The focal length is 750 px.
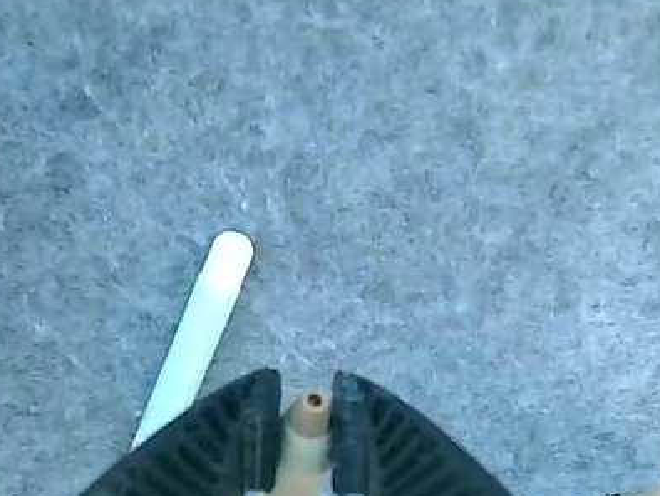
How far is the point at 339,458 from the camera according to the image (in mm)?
117

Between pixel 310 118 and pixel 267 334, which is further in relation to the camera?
pixel 267 334

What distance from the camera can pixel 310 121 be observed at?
0.632 ft

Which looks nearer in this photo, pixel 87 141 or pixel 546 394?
pixel 87 141

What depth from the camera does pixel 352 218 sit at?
0.666 feet

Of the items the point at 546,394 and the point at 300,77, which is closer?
the point at 300,77

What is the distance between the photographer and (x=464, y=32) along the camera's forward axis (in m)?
0.183

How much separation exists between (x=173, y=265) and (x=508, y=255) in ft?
0.304

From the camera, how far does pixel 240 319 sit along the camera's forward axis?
0.216 metres

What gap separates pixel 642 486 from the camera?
238 millimetres

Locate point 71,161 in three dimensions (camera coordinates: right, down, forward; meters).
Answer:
(-0.067, -0.022, 0.199)

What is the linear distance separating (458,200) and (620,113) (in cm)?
4.6

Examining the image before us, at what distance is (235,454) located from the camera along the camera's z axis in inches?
4.23

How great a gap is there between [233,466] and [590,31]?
0.448ft

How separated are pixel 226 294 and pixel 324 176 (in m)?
0.042

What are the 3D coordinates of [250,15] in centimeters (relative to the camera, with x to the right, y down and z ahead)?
(-1.9, -5.6, 18.3)

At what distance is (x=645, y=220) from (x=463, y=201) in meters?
0.050

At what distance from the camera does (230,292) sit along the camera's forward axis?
206 millimetres

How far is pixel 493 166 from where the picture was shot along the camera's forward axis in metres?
0.197

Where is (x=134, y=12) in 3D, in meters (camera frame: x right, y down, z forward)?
(-0.047, -0.057, 0.183)
